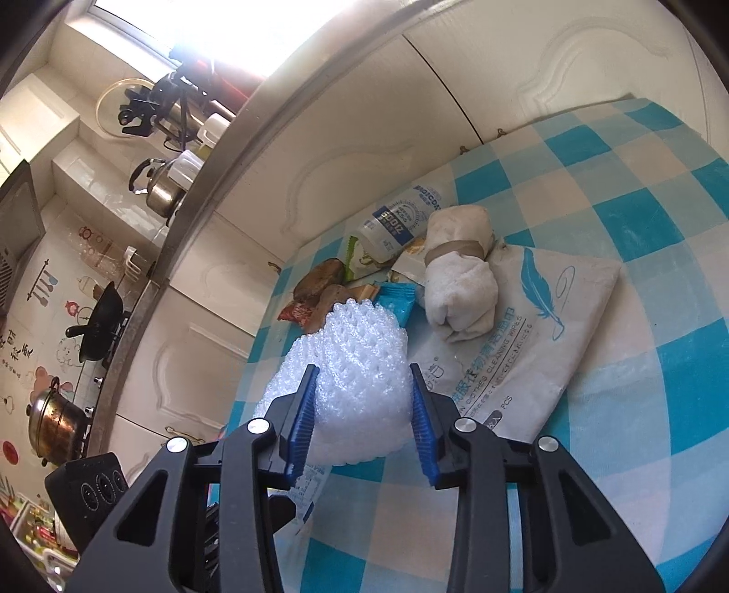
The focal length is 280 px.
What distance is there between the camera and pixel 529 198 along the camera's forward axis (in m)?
0.19

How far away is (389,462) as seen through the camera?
0.513ft

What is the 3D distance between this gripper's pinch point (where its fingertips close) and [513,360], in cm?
7.6

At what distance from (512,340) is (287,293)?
0.33 meters

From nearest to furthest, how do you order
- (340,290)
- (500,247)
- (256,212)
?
(500,247), (340,290), (256,212)

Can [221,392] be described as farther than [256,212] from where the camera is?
Yes

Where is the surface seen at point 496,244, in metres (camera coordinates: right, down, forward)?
(0.087, -0.039, 0.172)

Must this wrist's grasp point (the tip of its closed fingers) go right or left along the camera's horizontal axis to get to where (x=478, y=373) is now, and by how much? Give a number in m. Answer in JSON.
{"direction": "right", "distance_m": 0.059}

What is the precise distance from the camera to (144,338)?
0.59 m

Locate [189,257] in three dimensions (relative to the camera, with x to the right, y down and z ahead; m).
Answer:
(-0.412, -0.105, 0.554)

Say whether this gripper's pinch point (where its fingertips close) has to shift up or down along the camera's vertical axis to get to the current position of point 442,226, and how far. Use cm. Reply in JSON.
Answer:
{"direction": "up", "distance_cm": 8.6}

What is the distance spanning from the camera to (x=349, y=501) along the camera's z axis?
0.508ft

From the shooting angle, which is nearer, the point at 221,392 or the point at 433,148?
the point at 433,148

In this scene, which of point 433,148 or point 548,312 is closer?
point 548,312

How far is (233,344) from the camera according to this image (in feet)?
2.67

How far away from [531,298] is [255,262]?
0.52 meters

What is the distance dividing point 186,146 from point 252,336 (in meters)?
0.67

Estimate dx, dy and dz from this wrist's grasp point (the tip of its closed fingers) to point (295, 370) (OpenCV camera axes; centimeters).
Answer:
(-3.5, -0.4, 0.2)

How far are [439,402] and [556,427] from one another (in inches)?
2.83

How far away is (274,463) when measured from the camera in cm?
6.7

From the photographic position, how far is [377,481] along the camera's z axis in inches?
6.01

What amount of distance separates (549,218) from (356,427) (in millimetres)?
190

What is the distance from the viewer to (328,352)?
124mm

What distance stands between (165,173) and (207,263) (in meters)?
0.43

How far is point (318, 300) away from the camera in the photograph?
10.84 inches

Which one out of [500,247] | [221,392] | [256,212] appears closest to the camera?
[500,247]

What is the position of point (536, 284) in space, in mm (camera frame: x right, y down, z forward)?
(94, -10, 135)
